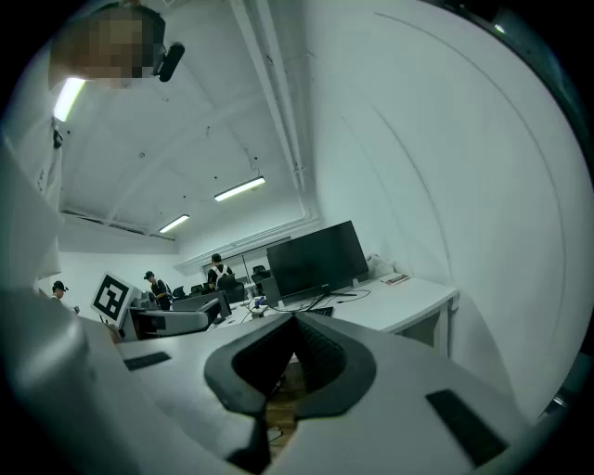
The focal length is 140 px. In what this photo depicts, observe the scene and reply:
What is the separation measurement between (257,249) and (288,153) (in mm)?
2437

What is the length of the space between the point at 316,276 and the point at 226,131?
2.562 m

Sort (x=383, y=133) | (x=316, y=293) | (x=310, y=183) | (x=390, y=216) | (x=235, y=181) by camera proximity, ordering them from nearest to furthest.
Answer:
(x=383, y=133)
(x=390, y=216)
(x=316, y=293)
(x=235, y=181)
(x=310, y=183)

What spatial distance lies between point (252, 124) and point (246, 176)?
1268mm

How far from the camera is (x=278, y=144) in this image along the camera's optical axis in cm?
242.1

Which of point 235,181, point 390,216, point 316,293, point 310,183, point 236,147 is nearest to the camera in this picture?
point 390,216

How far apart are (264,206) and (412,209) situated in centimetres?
339.5

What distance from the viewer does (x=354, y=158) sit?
1011 millimetres

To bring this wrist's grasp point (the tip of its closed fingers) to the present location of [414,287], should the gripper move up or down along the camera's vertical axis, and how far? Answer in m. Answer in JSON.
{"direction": "down", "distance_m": 0.182}

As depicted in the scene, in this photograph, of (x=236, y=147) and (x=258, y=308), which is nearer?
(x=258, y=308)

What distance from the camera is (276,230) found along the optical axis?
3479 mm

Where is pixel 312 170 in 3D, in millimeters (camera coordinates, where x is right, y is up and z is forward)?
(347, 1620, 3015)

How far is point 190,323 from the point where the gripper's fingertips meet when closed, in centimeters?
16.8

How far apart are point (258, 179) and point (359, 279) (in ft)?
7.966

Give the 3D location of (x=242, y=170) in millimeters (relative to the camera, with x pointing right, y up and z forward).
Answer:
(-1190, 1541, 2768)

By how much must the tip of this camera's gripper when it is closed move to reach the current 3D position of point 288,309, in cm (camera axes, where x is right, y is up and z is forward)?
(-5.6, -42.7, 81.5)

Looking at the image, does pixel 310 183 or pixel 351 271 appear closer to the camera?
pixel 351 271

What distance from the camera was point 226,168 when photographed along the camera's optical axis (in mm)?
2573

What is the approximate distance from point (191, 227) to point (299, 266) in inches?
170.28

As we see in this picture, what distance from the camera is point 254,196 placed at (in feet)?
11.728

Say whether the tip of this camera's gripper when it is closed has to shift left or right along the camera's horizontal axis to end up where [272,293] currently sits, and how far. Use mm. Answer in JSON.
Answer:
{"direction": "left", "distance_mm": 179}

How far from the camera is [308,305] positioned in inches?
33.93

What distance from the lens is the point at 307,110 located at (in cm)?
160.6

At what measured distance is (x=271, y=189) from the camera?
3553mm

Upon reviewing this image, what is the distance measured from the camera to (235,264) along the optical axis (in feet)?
12.112

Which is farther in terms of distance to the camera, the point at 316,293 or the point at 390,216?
the point at 316,293

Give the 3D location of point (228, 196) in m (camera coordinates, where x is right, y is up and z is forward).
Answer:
(-1.403, 0.914, 2.646)
